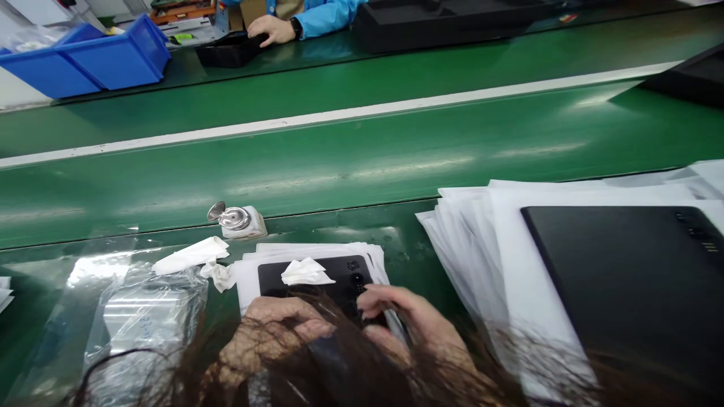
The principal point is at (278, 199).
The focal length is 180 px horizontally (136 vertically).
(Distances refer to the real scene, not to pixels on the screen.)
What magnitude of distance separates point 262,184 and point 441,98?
50.1 cm

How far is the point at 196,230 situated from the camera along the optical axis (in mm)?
335

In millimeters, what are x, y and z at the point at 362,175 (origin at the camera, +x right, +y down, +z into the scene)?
(172, -65, 366)

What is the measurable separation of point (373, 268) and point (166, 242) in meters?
0.351

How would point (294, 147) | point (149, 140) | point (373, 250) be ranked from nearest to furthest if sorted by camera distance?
point (373, 250)
point (294, 147)
point (149, 140)

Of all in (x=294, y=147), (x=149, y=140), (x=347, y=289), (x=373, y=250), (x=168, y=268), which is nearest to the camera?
(x=347, y=289)

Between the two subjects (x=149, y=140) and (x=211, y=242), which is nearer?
(x=211, y=242)

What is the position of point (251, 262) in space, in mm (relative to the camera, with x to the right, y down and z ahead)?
(-41, 130, 280)

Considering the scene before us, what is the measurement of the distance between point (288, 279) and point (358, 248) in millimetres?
119

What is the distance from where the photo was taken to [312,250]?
0.273m

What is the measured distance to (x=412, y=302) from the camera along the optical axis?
6.58 inches

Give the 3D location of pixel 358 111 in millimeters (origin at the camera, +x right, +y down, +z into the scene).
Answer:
(197, -282, 437)

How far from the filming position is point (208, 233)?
330 mm

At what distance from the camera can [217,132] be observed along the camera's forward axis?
1.506 ft

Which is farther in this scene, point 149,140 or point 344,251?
point 149,140

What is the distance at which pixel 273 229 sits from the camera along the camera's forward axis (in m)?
0.319

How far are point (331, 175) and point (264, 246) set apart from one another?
22.9cm

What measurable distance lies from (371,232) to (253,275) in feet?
0.696

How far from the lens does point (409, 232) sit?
0.298 meters

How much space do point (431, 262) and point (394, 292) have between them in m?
0.165

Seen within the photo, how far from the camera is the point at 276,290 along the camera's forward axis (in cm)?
25.2

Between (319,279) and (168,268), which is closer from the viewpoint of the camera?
(319,279)

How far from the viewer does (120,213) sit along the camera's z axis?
39.2 centimetres
